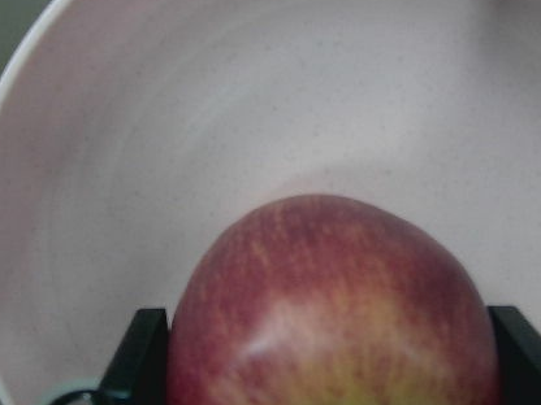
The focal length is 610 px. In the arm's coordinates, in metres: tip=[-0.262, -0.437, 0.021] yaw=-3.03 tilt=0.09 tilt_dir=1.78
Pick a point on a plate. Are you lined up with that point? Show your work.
Plate: pixel (246, 72)
Going straight down, the gripper lands at: (325, 333)
Offset right in the image ≈ -0.019 m
Offset up in the image ≈ 0.067 m
Image right, in the arm's axes = (cos(yaw), sin(yaw)) = (cos(-3.03), sin(-3.03)) = (-0.994, -0.111)
Image up, in the arm's axes = (-sin(yaw), cos(yaw)) = (0.111, -0.994)
Move = offset right * image right + offset up * image up = -0.019 * (-0.994, -0.111) + 0.067 * (0.111, -0.994) = (0.026, -0.064) m
Goal = tip + move = (-0.262, -0.437) + (0.026, -0.064) = (-0.236, -0.501) m
Length of the move = sqrt(0.026^2 + (-0.064)^2) = 0.069 m
Lined up (within 0.02 m)? 0.069 >= 0.02, so no
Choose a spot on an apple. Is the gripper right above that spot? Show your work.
Apple: pixel (336, 331)
Going straight down, the gripper lands at: (325, 333)
Offset right in the image ≈ -0.001 m
Offset up in the image ≈ 0.029 m
Image right, in the arm's axes = (cos(yaw), sin(yaw)) = (cos(-3.03), sin(-3.03)) = (-0.994, -0.111)
Image up, in the arm's axes = (-sin(yaw), cos(yaw)) = (0.111, -0.994)
Move = offset right * image right + offset up * image up = -0.001 * (-0.994, -0.111) + 0.029 * (0.111, -0.994) = (0.004, -0.029) m
Goal = tip + move = (-0.262, -0.437) + (0.004, -0.029) = (-0.258, -0.466) m
Length of the move = sqrt(0.004^2 + (-0.029)^2) = 0.029 m
Lined up (within 0.02 m)? 0.029 >= 0.02, so no
